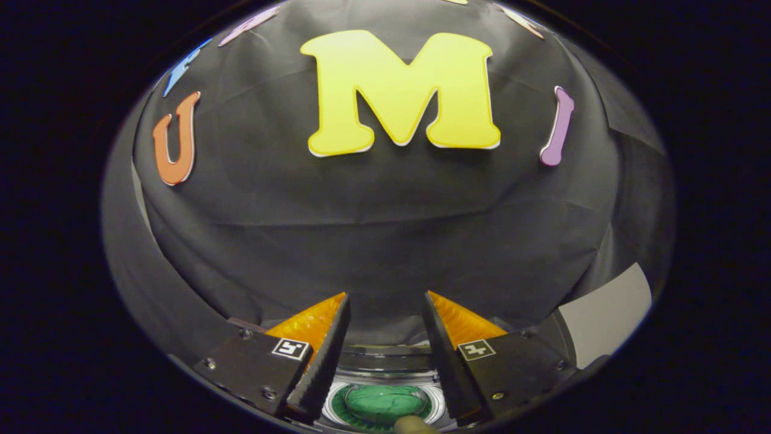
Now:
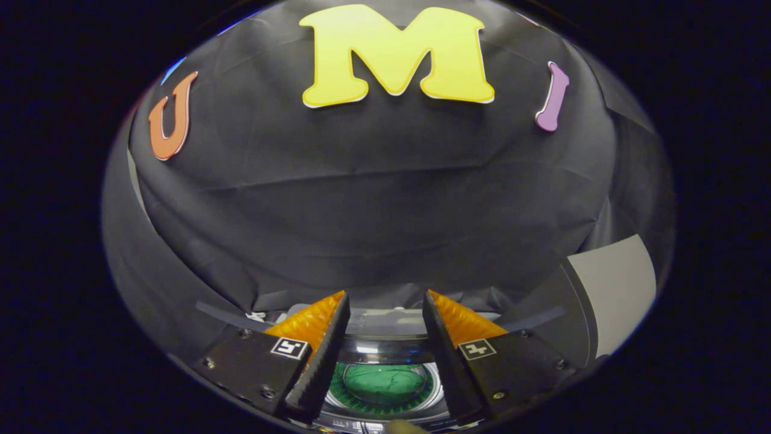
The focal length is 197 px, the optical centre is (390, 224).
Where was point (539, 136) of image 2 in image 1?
[543, 173]
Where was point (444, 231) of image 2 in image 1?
[448, 271]
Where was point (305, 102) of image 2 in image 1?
[311, 150]
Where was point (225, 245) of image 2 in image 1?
[232, 274]
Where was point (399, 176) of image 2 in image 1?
[404, 223]
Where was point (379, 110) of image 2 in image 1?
[385, 159]
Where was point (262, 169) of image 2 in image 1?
[270, 211]
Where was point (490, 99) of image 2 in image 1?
[496, 143]
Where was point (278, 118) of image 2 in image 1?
[285, 162]
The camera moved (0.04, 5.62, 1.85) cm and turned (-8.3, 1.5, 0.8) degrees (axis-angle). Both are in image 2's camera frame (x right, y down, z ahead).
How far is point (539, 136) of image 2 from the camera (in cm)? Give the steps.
Match in image 1: (543, 173)
Lens distortion: too large to triangulate
Depth ≈ 38.6 cm
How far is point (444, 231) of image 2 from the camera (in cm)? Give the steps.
Match in image 1: (448, 271)
Lens distortion: too large to triangulate
Depth ≈ 59.1 cm
